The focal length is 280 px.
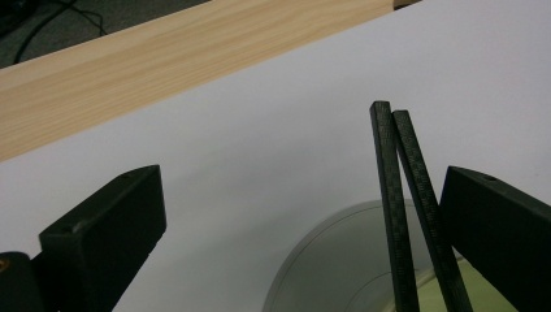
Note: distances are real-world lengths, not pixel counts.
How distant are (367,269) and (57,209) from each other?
0.607 ft

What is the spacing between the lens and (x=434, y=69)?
0.671ft

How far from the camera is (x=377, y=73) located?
8.00 inches

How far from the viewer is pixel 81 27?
1.080m

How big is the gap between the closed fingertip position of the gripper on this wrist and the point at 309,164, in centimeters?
6.7

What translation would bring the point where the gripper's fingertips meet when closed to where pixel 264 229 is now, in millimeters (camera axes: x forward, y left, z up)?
(52, 16, -35)

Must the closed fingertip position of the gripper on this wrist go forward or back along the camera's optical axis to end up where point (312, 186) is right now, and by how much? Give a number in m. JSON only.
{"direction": "forward", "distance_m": 0.060}

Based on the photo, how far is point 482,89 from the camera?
19.9 cm

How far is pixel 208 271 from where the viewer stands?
15.7 centimetres

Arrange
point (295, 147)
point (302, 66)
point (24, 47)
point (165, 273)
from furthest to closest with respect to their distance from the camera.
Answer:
point (24, 47)
point (302, 66)
point (295, 147)
point (165, 273)

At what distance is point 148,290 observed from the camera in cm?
15.3

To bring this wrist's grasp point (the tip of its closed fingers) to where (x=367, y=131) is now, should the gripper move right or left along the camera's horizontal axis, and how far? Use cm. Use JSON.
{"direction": "right", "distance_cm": 5.1}

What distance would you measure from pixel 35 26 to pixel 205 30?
50.45 inches

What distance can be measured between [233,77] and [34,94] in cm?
16.3

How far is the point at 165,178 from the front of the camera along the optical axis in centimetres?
17.6

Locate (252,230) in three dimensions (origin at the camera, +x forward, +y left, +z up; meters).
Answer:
(0.165, 0.013, -0.043)

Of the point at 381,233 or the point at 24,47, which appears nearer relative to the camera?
the point at 381,233

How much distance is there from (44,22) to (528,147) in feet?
4.916

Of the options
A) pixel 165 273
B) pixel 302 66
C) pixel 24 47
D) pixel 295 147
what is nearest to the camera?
pixel 165 273

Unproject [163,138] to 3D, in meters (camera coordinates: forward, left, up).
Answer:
(0.185, 0.074, 0.012)

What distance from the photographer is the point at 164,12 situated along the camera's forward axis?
1095mm

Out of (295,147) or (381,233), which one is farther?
(295,147)

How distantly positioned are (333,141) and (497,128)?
112 mm

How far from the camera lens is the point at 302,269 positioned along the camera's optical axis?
15.3 cm

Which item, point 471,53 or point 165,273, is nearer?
point 165,273

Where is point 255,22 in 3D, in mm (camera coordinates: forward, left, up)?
(246, 18, 117)

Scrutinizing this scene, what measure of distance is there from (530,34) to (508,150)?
0.104m
